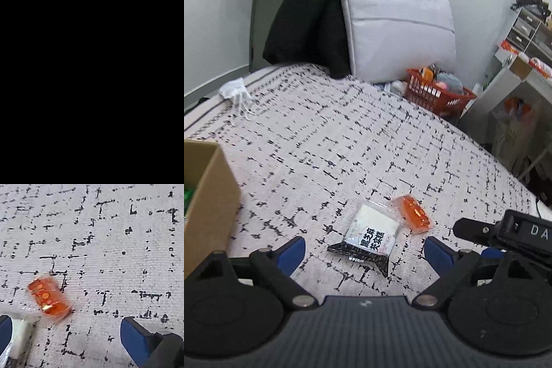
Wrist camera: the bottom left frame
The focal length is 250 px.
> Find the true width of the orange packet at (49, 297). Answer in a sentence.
It's about 0.026 metres across.
